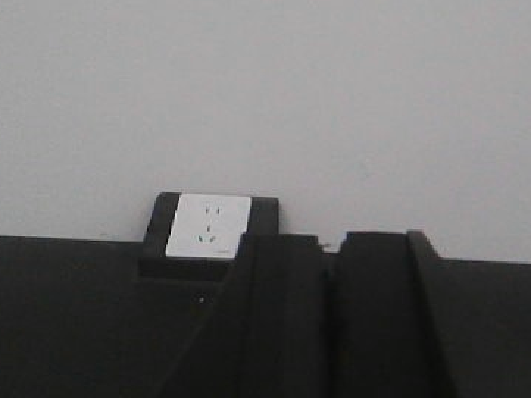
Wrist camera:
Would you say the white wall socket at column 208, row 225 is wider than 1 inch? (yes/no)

Yes

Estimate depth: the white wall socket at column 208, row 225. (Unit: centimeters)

The camera is 82.9 centimeters from the white wall socket at column 208, row 225.

